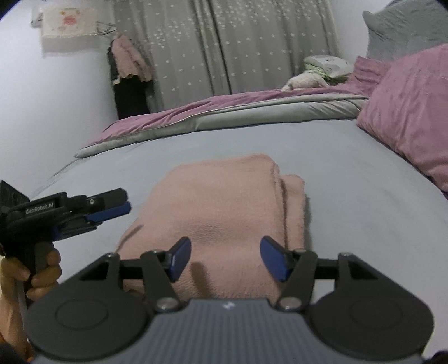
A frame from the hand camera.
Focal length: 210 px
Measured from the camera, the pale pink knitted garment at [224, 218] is twenty centimetres away.
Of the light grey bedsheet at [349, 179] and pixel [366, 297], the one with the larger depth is the light grey bedsheet at [349, 179].
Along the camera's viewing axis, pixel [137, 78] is two hundred twenty centimetres out.
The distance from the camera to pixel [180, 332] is five centimetres.
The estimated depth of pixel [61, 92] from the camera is one hundred fifty-four centimetres.
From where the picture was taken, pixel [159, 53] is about two hundred ten centimetres away.
